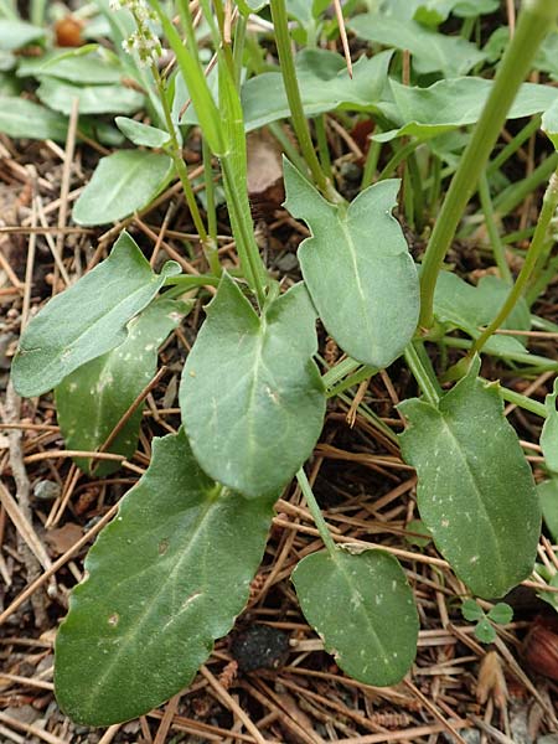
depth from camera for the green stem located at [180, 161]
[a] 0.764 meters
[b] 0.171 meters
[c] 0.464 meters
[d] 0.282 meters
d
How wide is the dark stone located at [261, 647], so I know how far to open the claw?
0.013 meters
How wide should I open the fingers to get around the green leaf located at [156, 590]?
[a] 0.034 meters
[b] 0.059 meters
a
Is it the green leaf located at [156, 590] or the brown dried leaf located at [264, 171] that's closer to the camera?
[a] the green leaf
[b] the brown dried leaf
a
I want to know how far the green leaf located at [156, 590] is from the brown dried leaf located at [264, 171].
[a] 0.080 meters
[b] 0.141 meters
b
